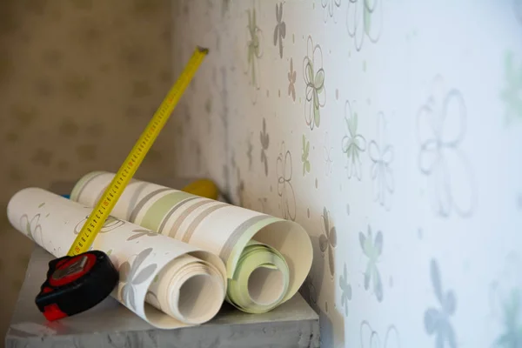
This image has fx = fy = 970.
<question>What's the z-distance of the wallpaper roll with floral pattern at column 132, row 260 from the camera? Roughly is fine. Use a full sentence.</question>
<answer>The estimated depth of the wallpaper roll with floral pattern at column 132, row 260 from the camera is 44 in.</answer>
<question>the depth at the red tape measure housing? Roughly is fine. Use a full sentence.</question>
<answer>The distance from the camera to the red tape measure housing is 42 in.</answer>
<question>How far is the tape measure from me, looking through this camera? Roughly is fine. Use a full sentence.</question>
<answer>From the lens, the tape measure is about 43 in away.</answer>
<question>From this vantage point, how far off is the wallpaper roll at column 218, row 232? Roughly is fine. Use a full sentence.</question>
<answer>From the lens, the wallpaper roll at column 218, row 232 is about 45 in away.</answer>
